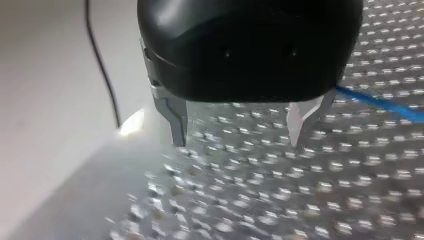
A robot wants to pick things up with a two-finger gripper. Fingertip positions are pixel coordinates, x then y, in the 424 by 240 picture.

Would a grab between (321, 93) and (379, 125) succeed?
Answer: Yes

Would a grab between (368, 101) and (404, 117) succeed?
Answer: No

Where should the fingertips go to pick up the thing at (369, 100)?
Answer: [[385, 96], [386, 122]]

